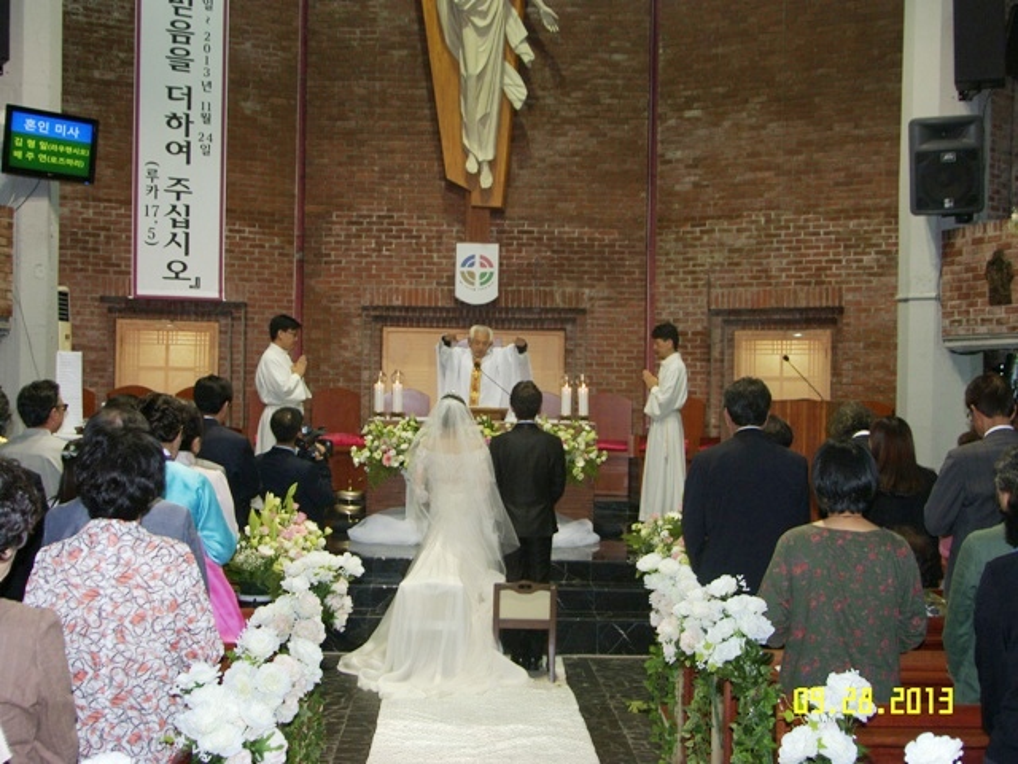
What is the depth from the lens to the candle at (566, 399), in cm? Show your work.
Edge pixels: (566, 375), (566, 417)
Physical size across the line of sight ≈ 33.4 cm
Apparent size = 417 - 375 = 42 px
Focal length ≈ 1470 px
Distance from the camera = focal length × physical size / apparent size = 1470 × 33.4 / 42 = 1169.0 cm
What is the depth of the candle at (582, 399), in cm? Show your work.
Edge pixels: (582, 374), (582, 418)
Physical size across the line of sight ≈ 36.0 cm
Apparent size = 418 - 374 = 44 px
Distance from the camera = focal length × physical size / apparent size = 1470 × 36.0 / 44 = 1202.7 cm
